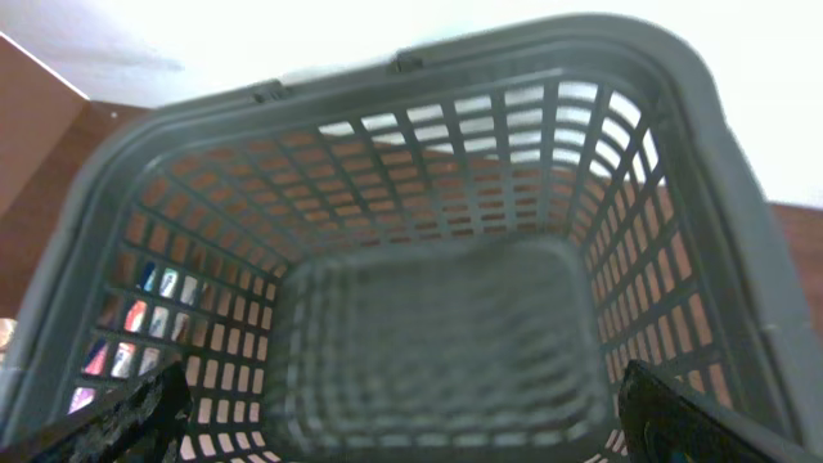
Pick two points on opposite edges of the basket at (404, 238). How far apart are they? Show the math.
Actual size ≈ 43.6 cm
Edges: (52, 239), (781, 239)
Size in the image = 781 - 52 = 729 px
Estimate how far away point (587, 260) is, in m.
0.428
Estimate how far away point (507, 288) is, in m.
0.454
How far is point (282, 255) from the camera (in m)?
0.501
